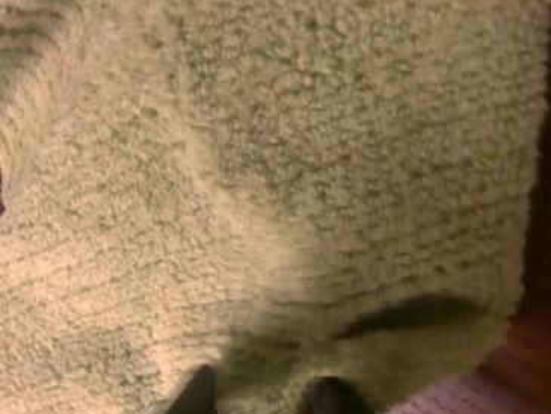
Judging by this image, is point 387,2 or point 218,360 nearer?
point 387,2

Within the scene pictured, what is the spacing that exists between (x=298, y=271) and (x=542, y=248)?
44mm

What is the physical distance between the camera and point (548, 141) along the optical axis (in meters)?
0.085

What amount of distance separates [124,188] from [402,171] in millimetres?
64

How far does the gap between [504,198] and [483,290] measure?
0.017 metres

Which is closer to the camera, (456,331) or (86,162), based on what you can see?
(456,331)

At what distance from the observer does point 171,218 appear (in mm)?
110

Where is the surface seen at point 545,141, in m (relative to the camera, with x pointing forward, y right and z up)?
(0.085, 0.046, 0.011)

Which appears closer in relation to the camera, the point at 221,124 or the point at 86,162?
the point at 221,124

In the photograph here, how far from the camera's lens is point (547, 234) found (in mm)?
88

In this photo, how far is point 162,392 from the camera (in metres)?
0.118

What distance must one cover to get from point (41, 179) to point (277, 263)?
6.9cm

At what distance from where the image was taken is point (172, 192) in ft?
0.355

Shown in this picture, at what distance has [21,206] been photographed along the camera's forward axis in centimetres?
12.9

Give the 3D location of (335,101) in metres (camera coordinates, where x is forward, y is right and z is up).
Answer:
(0.089, 0.011, 0.019)

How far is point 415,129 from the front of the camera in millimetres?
86

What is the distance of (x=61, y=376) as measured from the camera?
130 mm

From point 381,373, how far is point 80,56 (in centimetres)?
10.0

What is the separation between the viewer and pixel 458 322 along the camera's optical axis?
9.2 centimetres

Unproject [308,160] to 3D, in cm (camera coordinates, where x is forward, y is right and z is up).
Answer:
(9.1, 0.6, 0.8)
